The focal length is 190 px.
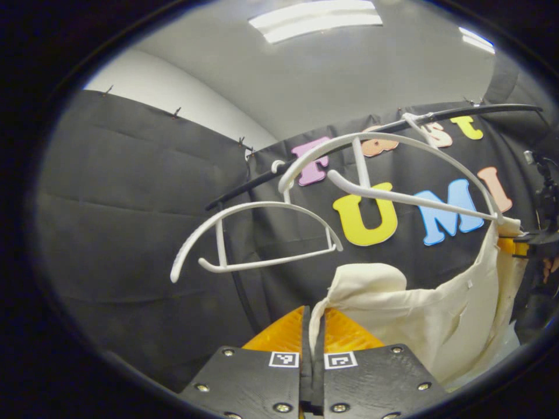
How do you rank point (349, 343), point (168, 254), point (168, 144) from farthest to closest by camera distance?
point (168, 144) > point (168, 254) > point (349, 343)

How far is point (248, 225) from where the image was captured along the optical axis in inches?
42.96

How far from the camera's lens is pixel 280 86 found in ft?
5.57

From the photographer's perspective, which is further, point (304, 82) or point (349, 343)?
point (304, 82)

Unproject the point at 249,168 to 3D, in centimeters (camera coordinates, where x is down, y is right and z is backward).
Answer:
(-34.2, -22.9, -134.0)

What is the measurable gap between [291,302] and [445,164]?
1158 millimetres

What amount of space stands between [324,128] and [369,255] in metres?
0.97

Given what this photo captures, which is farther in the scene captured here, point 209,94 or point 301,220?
point 209,94

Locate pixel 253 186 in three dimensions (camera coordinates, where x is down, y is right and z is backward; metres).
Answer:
(-0.055, -0.056, -0.394)

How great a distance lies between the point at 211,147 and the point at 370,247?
3.719 feet

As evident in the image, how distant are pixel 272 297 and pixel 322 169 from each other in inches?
34.25

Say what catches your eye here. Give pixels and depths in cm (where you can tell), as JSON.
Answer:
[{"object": "white hanger", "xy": [388, 168]}, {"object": "cream garment", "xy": [434, 314], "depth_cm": 9.9}]

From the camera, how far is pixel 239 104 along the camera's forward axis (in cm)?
196.7

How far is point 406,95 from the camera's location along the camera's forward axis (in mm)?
1479

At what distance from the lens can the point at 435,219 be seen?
61.0 cm

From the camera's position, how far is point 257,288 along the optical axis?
36.73 inches

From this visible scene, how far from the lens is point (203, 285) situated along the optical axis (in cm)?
72.1

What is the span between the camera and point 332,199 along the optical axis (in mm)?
936
